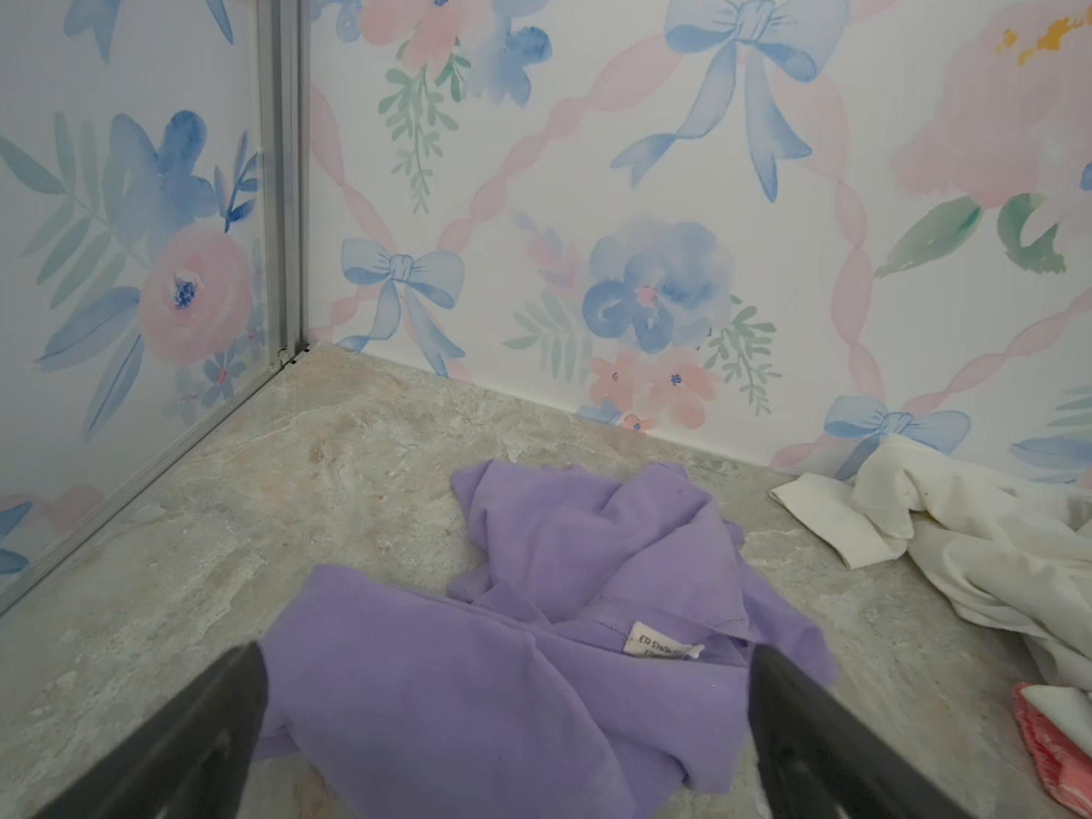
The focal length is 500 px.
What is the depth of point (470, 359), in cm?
59.9
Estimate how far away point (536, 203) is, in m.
0.512
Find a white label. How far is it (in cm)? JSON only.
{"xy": [664, 641], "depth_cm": 28.0}
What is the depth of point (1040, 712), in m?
0.338
